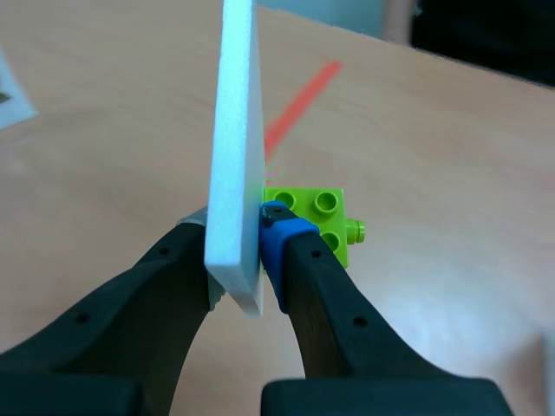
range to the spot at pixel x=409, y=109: 16 in
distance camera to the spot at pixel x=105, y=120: 15 in
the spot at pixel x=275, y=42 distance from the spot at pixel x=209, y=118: 8 in
